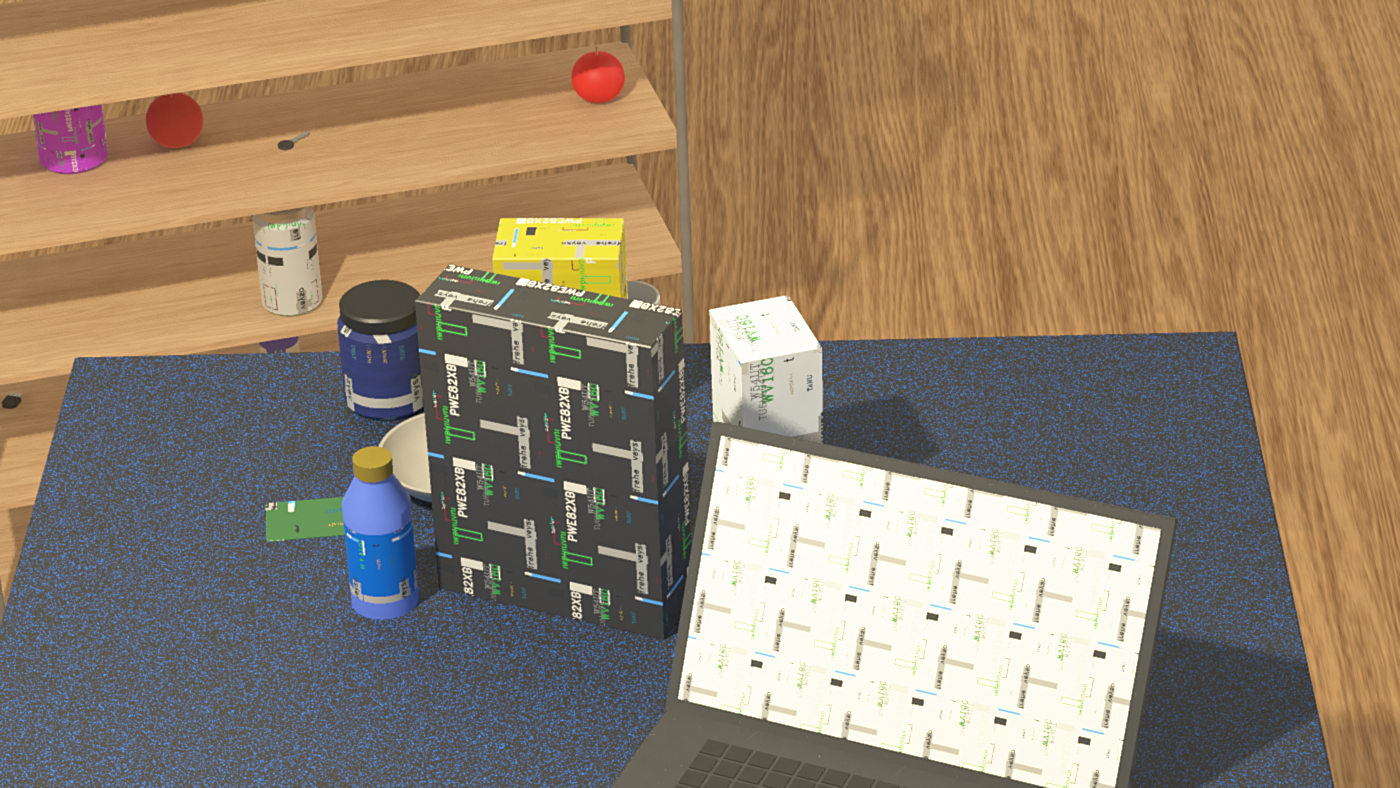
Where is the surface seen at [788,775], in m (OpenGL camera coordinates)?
(0.064, -0.274, -2.703)

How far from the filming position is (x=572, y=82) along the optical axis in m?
4.37

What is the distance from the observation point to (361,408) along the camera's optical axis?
3.13 metres

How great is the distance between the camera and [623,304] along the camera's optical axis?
2.78 m

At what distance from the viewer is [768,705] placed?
2.74 m

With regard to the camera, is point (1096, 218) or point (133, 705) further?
point (1096, 218)

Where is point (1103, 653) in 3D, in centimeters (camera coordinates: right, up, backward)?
(28.4, -18.3, -264.8)

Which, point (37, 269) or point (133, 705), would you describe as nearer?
point (133, 705)

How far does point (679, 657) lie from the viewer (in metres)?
2.77

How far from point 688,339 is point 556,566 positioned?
158.0 centimetres

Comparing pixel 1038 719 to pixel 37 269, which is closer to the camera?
pixel 1038 719

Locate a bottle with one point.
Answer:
[379, 538]

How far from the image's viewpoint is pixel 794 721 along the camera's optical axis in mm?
2736

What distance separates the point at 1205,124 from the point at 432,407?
269.8 centimetres

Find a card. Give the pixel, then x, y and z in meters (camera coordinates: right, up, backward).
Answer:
(304, 519), at (-0.317, -0.101, -3.017)

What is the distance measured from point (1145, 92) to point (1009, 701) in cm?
286.2

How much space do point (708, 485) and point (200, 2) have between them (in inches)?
66.64

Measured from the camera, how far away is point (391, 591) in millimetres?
2887

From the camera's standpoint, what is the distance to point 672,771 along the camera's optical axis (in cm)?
271.1
